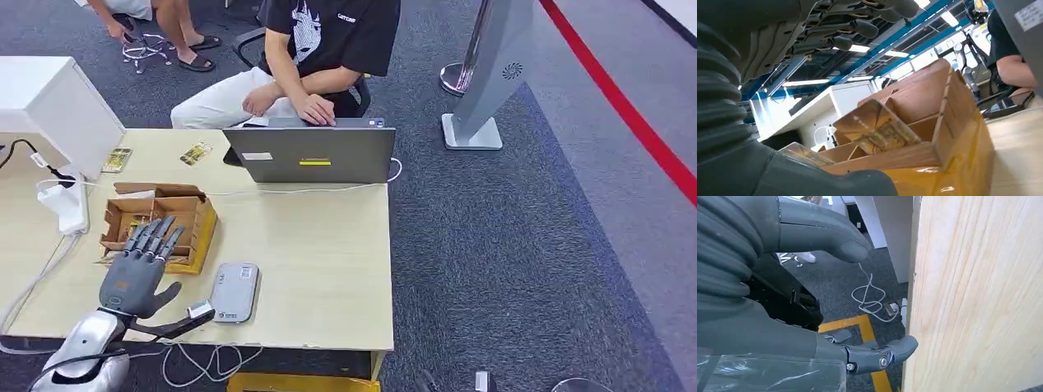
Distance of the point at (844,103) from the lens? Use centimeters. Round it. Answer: Approx. 58 cm
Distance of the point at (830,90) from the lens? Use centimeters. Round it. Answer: Approx. 57 cm
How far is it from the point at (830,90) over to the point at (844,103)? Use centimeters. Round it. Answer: Approx. 6 cm
